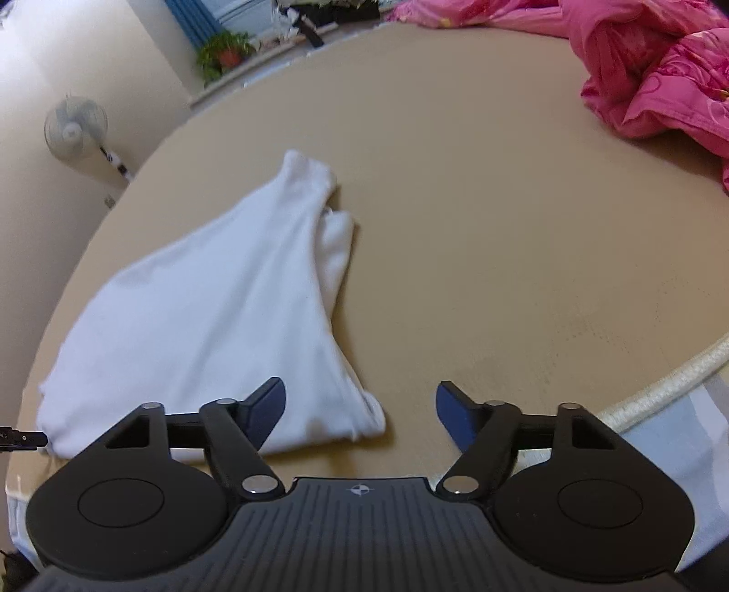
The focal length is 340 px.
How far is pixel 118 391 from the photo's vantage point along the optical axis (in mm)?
293

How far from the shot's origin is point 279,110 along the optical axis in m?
0.682

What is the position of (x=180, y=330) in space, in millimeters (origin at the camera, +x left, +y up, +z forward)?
(185, -25, 305)

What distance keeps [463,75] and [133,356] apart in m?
0.630

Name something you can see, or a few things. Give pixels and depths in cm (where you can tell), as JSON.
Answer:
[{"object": "table", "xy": [501, 205], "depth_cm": 25.5}, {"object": "white fan", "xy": [75, 128]}, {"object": "potted plant", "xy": [226, 50], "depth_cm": 169.4}]

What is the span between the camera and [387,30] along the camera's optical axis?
101.2 cm

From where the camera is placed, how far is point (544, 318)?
189 millimetres

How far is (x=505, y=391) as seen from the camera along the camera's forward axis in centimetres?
17.4

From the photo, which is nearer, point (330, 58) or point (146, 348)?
point (146, 348)

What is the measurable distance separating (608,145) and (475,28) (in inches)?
29.88

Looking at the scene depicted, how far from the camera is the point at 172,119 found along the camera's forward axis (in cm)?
169.4

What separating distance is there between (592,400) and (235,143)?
75.6 centimetres

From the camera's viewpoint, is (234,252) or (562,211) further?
(234,252)

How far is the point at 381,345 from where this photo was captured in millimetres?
220

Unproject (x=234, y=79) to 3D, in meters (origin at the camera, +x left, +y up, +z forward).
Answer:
(0.804, 1.392, 1.650)

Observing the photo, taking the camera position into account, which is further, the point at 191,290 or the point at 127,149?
the point at 127,149

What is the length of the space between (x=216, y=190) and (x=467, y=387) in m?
0.505

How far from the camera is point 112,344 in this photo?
0.351 meters
